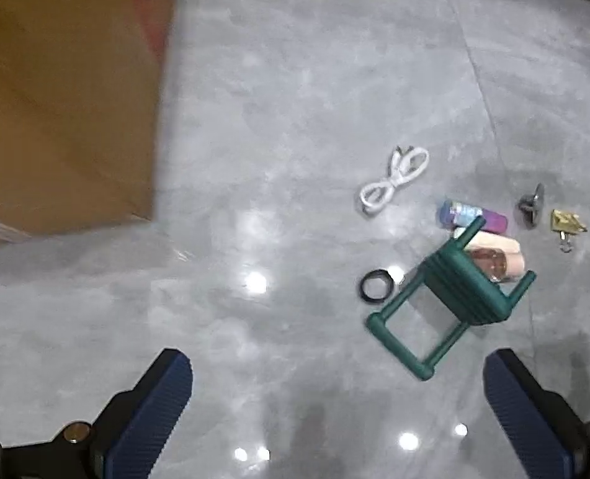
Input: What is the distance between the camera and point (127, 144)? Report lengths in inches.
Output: I'd say 9.5 in.
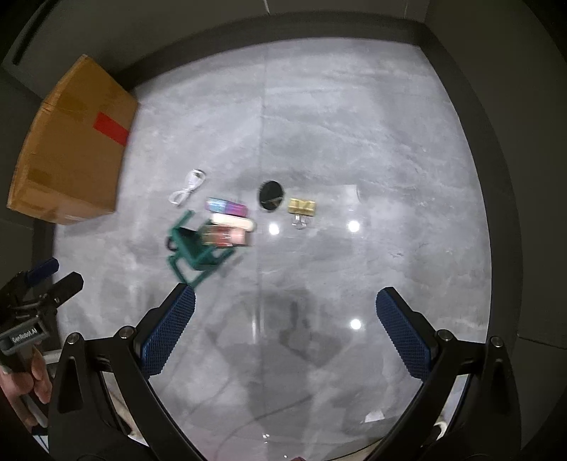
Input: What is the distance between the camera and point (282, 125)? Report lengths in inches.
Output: I'd say 13.0 in.
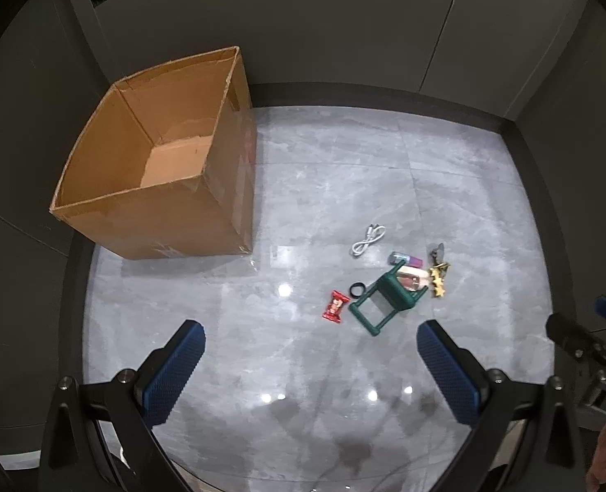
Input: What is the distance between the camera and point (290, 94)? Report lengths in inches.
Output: I'd say 19.5 in.
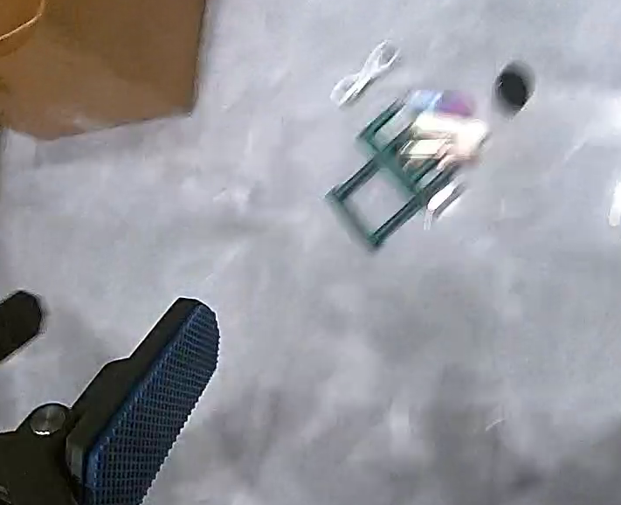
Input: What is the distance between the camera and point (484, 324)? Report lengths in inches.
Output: I'd say 15.2 in.
